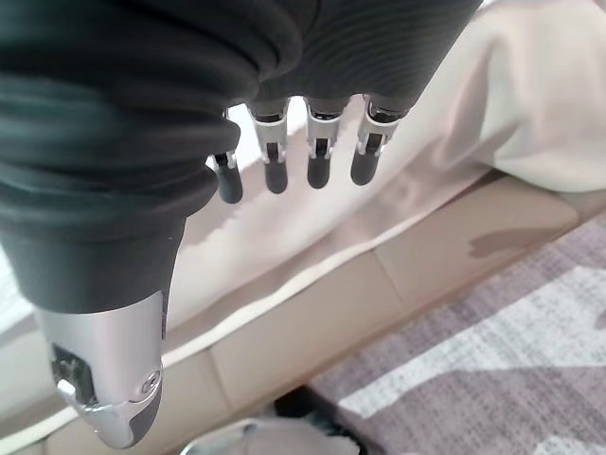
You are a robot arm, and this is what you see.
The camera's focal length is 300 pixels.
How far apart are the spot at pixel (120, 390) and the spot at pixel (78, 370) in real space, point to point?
15 mm
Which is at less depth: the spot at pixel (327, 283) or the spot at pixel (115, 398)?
the spot at pixel (115, 398)
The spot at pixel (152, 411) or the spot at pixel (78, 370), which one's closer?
the spot at pixel (78, 370)
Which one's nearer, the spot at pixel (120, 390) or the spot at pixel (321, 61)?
the spot at pixel (321, 61)
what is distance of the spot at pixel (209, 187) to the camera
73 mm
